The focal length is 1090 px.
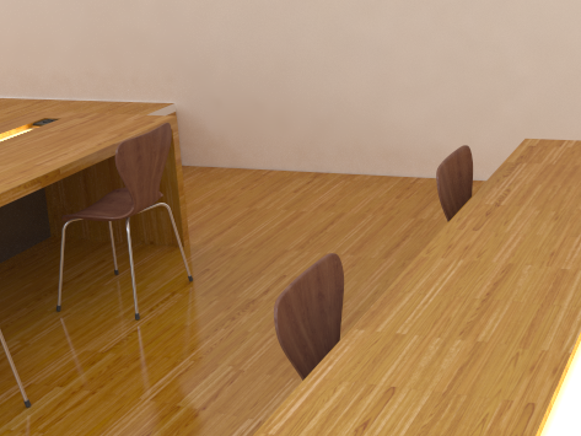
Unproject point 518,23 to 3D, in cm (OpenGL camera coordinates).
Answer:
(116, 98, -540)

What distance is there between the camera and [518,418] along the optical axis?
6.84 ft

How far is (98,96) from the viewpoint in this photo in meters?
6.61

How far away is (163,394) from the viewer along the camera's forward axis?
3.68m

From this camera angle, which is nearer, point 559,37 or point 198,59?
point 559,37

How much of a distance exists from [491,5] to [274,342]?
2357 mm

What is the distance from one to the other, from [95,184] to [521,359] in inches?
127

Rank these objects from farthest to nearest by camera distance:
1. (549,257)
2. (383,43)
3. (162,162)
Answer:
(383,43) > (162,162) > (549,257)

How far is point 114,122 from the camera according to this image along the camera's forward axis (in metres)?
4.91

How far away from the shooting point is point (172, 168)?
4.98 meters

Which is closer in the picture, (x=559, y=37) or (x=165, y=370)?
(x=165, y=370)

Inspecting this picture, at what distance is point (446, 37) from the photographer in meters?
5.59

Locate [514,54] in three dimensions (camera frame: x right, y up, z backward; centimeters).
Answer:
(114, 84, -546)

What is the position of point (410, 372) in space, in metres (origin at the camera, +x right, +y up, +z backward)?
(0.26, -0.33, -2.31)

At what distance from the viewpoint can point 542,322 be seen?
8.17ft

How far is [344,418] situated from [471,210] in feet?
4.34

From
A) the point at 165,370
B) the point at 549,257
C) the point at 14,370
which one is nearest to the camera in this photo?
the point at 549,257

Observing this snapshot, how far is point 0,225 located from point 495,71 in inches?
99.1

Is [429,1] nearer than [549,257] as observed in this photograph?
No

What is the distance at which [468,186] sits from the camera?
3733mm

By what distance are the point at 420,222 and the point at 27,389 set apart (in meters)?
2.08

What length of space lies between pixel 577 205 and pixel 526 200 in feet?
0.55

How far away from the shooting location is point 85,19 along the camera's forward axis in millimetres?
6478
